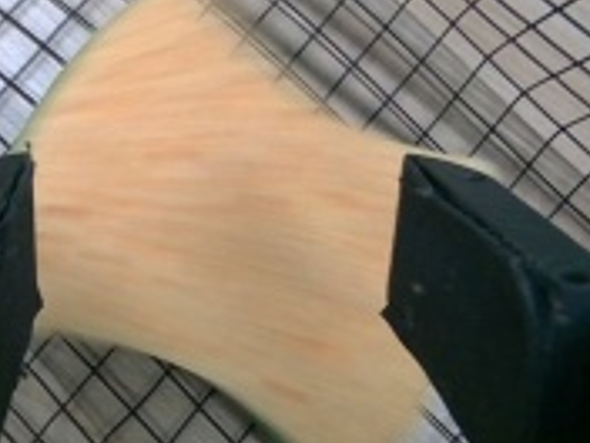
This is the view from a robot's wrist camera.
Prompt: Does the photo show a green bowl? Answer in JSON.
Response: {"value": false}

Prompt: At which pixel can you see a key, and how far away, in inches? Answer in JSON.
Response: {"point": null, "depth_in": null}

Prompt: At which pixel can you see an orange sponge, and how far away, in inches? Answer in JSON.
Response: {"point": [216, 246], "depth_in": 6.1}

